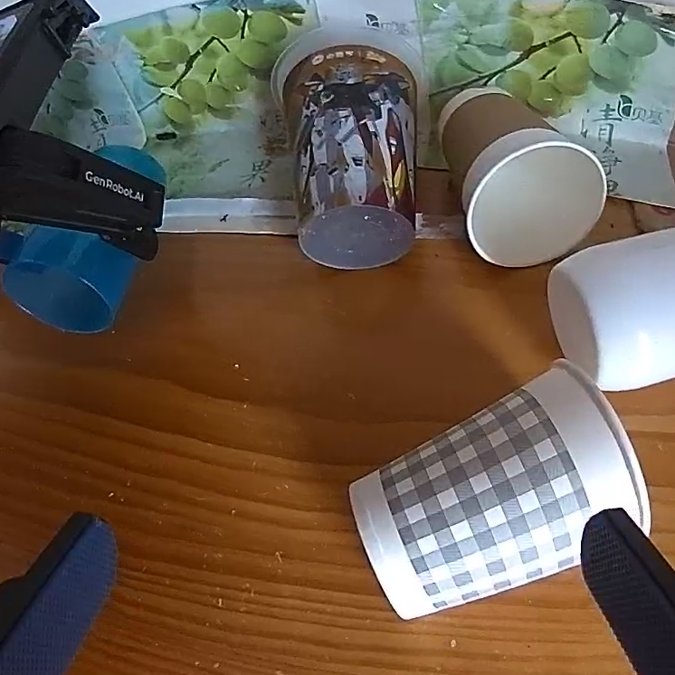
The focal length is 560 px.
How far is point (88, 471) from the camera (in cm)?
24.8
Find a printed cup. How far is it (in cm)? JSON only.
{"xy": [349, 89], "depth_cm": 25.4}
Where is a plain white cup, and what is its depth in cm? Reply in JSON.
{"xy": [660, 305], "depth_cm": 19.3}
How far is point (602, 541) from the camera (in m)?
0.097
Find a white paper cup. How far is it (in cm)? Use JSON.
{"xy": [485, 508], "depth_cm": 15.8}
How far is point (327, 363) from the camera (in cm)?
26.1
